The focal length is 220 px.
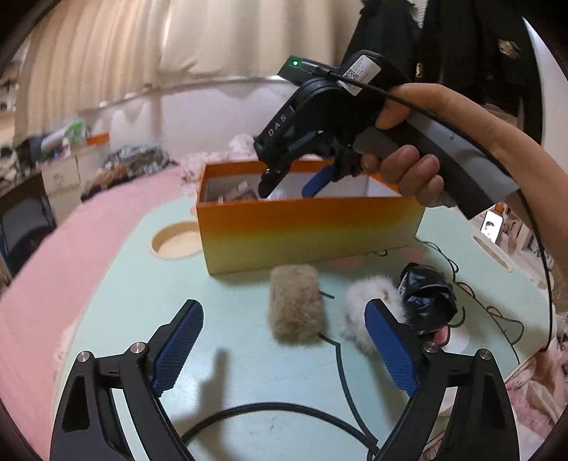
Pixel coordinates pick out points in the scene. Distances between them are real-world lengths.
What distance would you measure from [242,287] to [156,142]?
1.457 m

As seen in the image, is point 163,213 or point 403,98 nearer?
point 403,98

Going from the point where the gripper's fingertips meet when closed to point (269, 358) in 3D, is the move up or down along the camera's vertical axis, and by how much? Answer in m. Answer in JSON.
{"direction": "down", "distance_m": 0.037}

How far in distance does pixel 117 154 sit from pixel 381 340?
61.81 inches

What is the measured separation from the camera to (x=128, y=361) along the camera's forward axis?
55 mm

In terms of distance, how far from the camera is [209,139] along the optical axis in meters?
1.251

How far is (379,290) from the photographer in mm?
135

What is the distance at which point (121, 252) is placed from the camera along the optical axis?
0.198 metres

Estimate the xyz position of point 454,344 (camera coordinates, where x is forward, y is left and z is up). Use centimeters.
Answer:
(11.9, -13.4, -8.1)

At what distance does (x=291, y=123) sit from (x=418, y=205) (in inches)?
6.40

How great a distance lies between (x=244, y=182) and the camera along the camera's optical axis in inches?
10.43

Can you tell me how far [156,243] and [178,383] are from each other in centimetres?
16.7

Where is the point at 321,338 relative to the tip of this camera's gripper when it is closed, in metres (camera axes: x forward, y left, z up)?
(0.004, -0.026, -0.030)

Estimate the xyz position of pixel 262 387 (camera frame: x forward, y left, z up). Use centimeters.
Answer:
(10.4, 1.2, -8.3)

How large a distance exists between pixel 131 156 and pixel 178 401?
4.594 feet

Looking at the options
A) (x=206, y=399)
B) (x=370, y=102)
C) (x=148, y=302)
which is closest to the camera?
(x=206, y=399)

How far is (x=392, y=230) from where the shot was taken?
0.214 m

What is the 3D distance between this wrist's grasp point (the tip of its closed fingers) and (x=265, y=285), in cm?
4.9

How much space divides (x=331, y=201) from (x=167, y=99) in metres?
1.465

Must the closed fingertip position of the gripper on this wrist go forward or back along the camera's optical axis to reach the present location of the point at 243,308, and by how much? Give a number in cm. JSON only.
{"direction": "forward", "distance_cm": 2.4}

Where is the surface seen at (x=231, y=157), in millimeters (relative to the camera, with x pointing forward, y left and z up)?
(940, 242, 387)

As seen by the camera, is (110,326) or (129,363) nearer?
(129,363)

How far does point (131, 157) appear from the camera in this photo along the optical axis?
1.017 metres

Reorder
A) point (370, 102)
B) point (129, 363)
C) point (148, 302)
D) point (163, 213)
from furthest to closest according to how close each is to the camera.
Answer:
1. point (163, 213)
2. point (148, 302)
3. point (370, 102)
4. point (129, 363)

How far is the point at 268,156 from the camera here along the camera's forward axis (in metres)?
0.164

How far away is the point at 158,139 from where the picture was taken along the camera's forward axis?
1.161m

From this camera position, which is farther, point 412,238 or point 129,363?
point 412,238
